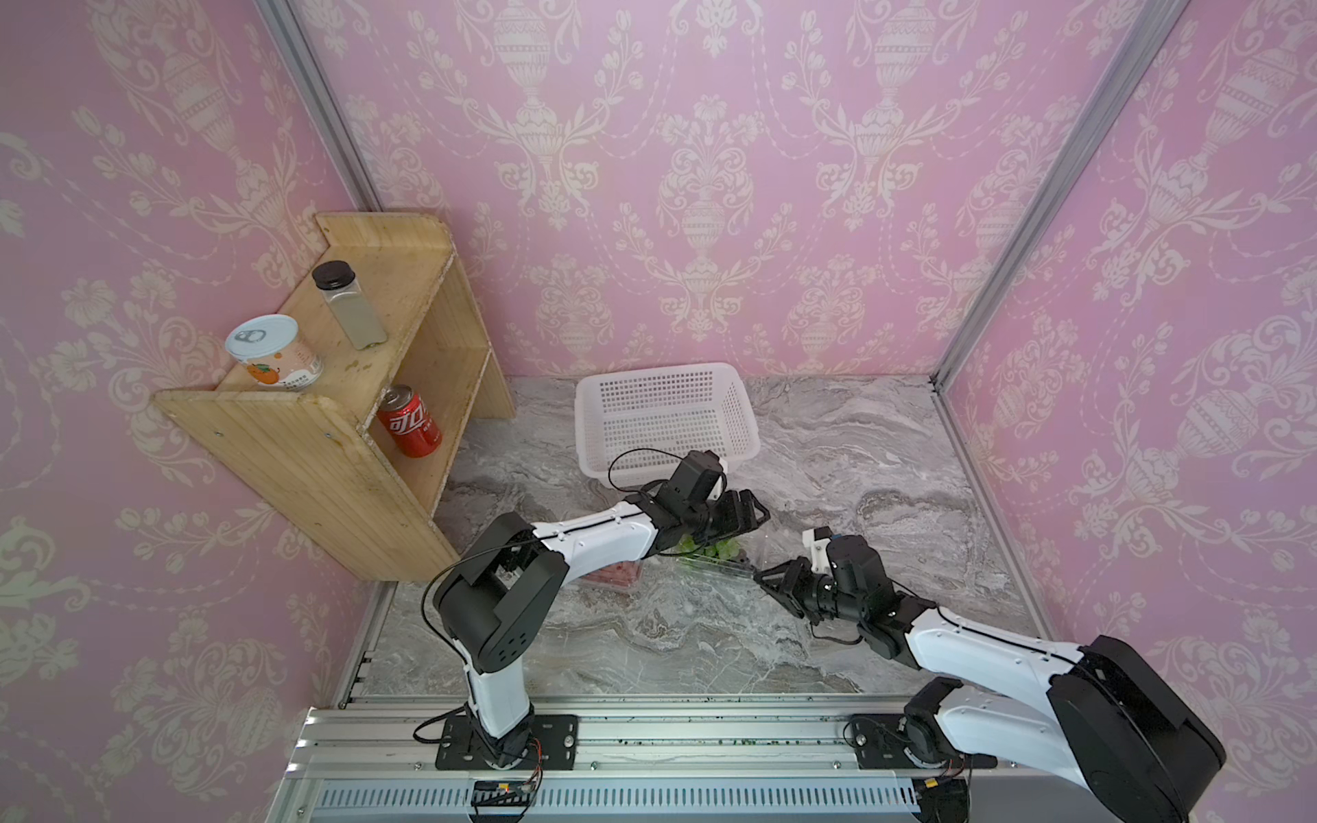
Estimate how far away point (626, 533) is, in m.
0.607
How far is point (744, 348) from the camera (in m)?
1.191
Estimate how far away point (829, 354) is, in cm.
120.9
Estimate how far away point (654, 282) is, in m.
1.054
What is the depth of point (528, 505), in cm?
101.4
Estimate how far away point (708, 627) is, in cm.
86.4
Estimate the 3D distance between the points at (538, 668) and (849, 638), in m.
0.488
